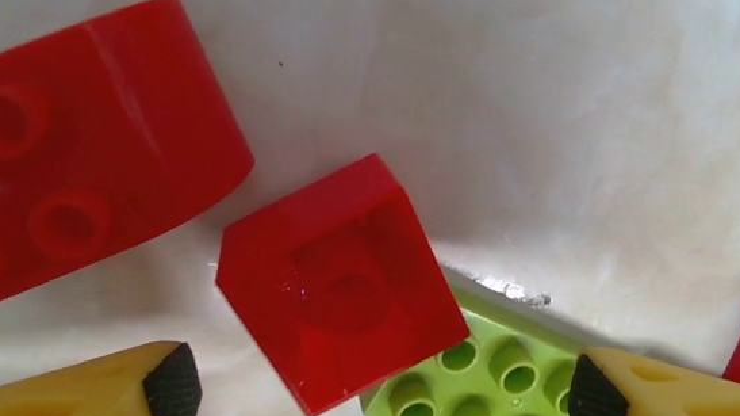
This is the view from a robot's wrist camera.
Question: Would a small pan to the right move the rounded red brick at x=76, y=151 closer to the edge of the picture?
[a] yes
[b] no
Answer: [a] yes

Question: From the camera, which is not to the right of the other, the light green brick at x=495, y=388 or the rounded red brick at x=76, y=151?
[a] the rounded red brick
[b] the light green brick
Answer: [a] the rounded red brick

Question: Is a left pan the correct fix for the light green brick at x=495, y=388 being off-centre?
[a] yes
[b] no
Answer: [b] no

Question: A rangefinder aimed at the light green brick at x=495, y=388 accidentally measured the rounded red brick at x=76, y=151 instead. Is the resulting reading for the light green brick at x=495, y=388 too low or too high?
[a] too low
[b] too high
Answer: [a] too low

